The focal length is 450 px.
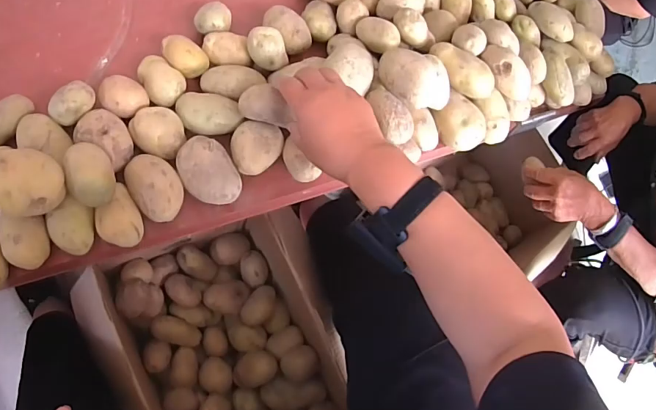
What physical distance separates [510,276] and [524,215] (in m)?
0.75

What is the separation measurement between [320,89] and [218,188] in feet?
0.49

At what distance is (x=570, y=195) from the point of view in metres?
0.61

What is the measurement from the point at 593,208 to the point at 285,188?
1.515ft

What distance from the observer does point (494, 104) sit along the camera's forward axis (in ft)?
1.97

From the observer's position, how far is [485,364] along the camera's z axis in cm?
34.6

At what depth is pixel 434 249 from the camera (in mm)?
378

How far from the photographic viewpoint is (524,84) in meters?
0.58

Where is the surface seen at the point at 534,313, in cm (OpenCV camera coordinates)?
(17.2, 8.4, 33.2)

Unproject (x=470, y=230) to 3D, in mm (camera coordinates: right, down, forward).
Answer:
(121, 21, 365)

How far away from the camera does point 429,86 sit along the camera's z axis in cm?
52.3

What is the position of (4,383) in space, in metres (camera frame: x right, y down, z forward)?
(-0.615, 0.366, 0.672)

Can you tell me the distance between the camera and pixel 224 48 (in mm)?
527

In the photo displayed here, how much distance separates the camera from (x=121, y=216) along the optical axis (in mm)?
425

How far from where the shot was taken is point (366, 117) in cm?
42.6
